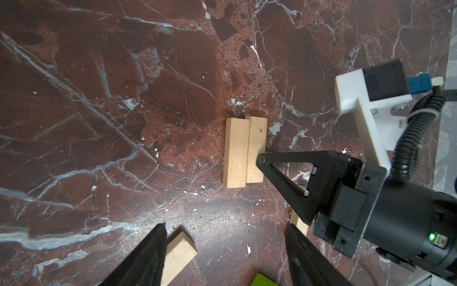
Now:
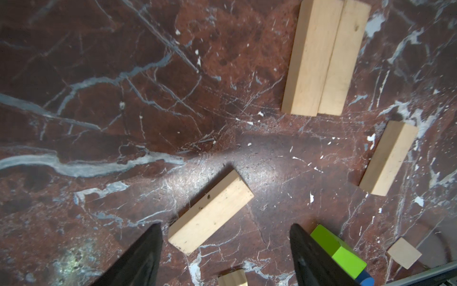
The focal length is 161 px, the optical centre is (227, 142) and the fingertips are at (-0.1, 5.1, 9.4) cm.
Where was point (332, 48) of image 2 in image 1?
[247, 144]
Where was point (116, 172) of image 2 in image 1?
[79, 242]
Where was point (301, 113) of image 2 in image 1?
[234, 186]
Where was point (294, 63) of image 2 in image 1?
[226, 155]
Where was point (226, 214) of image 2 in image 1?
[173, 272]
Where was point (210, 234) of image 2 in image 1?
out of view
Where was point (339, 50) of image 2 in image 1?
[252, 144]
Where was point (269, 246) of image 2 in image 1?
out of view
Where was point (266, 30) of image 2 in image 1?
[205, 134]
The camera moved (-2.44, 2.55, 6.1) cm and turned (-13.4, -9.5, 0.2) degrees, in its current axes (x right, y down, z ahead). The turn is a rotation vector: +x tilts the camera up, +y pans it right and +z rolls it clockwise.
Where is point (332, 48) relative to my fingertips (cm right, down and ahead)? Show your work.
Match in image 1: (247, 144)
Lens distortion: small, but non-square pixels can throw off triangulation
Depth ≈ 11.7 cm
Right of the camera ≈ 7.6 cm
Down from the camera ≈ -6.4 cm
Offset = (right, down, depth) - fingertips = (7.6, -6.4, 11.7) - (-0.1, 5.1, 9.4) = (7.7, -11.5, 2.3) cm
Between the fingers? no
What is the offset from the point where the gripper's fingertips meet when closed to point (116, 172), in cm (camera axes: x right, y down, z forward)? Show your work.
Match in image 1: (79, 242)
Lens distortion: small, but non-square pixels can throw off triangulation
Depth ≈ 12.0 cm
Right of the camera = (x - centre x) × depth / focal length = (116 - 227) × 12.0 / 161 = -8.3 cm
Down from the camera = (y - centre y) × depth / focal length = (172 - 142) × 12.0 / 161 = 2.2 cm
Offset = (right, down, depth) - fingertips = (-8.3, 2.2, 12.0) - (-0.1, 5.1, 9.4) = (-8.2, -2.9, 2.6) cm
Between the fingers? no
